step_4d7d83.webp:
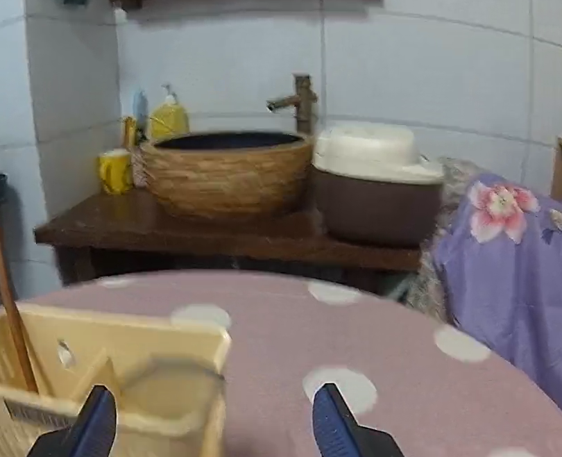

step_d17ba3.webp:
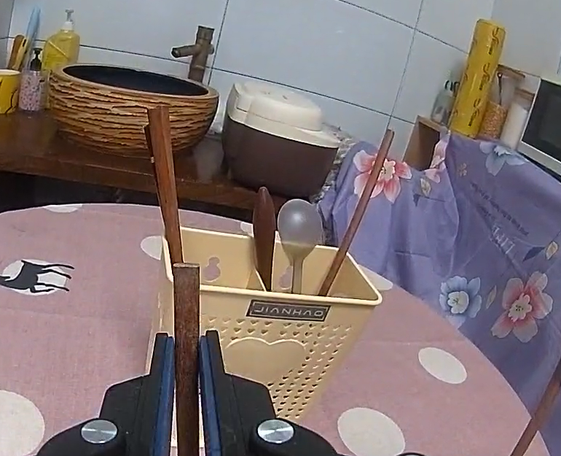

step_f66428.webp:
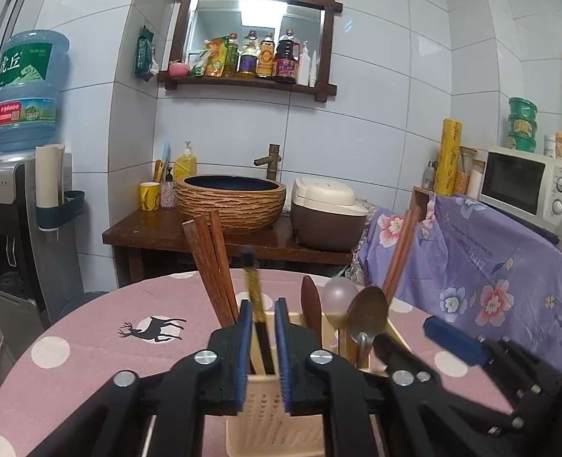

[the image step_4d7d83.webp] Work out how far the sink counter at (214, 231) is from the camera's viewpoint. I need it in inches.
30.9 inches
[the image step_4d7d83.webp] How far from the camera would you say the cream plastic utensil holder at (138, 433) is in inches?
5.6 inches
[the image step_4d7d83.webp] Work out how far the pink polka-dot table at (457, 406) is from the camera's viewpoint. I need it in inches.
14.2 inches
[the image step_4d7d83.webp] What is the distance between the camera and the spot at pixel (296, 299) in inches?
21.7 inches
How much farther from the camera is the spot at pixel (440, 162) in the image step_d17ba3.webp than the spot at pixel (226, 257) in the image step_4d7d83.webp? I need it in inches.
17.1 inches
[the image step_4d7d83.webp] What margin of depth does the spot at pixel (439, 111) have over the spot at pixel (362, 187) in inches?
15.8 inches
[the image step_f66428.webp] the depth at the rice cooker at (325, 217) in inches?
28.5 inches
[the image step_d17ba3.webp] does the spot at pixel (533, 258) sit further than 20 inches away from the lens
yep
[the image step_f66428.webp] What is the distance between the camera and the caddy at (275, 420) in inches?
6.4 inches
